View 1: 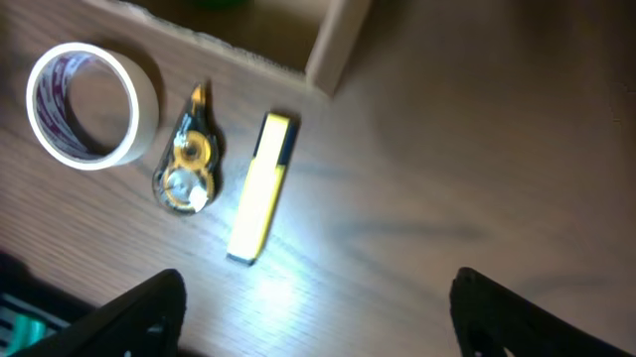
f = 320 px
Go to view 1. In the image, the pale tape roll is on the left.
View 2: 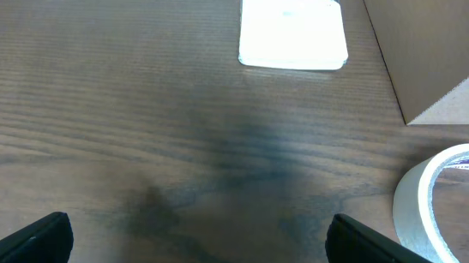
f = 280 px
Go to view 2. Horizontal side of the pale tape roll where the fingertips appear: left
